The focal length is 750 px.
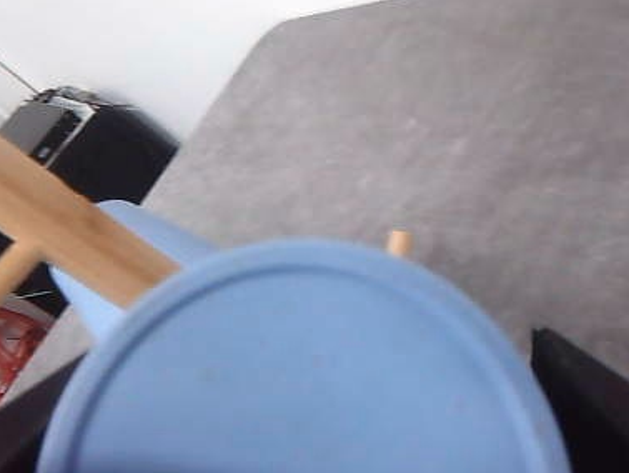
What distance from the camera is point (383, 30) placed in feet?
2.80

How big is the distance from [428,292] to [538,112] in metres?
0.55

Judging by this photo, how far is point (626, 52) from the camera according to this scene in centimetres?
56.9

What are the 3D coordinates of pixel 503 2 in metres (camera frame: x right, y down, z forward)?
(0.185, -0.229, 0.722)

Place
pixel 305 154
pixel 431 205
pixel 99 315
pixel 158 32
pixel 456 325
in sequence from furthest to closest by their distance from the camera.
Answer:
pixel 158 32 → pixel 305 154 → pixel 431 205 → pixel 99 315 → pixel 456 325

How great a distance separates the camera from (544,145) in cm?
57.3

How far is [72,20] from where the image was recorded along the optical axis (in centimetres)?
147.6

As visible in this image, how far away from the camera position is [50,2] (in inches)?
57.38

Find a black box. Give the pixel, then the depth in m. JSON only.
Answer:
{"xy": [62, 140], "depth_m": 1.690}

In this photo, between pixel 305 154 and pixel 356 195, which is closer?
pixel 356 195

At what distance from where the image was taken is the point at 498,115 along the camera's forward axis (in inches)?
24.79

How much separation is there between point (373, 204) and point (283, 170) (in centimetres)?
17.2

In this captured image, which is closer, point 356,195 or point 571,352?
point 571,352

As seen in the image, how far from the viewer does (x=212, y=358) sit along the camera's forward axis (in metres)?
0.08

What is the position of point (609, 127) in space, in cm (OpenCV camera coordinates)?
(21.4, -7.9, 53.9)

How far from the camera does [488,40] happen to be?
2.308 ft

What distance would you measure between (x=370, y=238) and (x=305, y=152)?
19.4 cm
